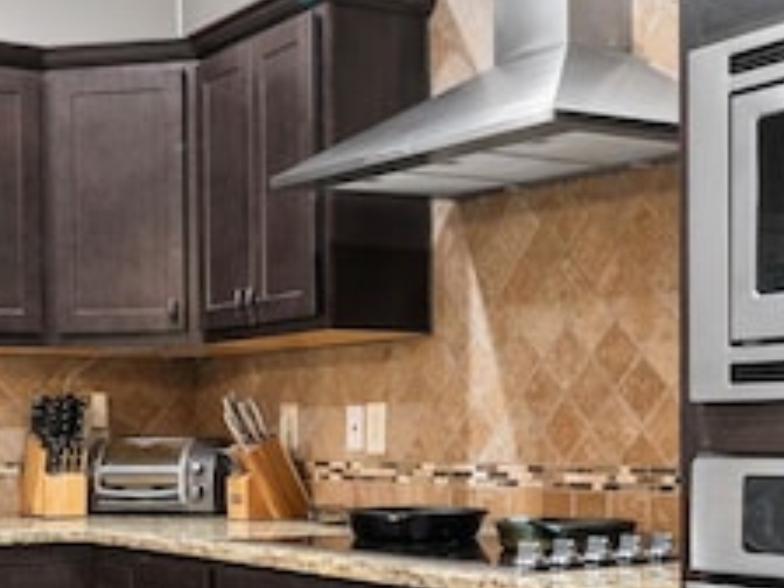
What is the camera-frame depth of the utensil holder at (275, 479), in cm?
421.1
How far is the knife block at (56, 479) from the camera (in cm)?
445.7
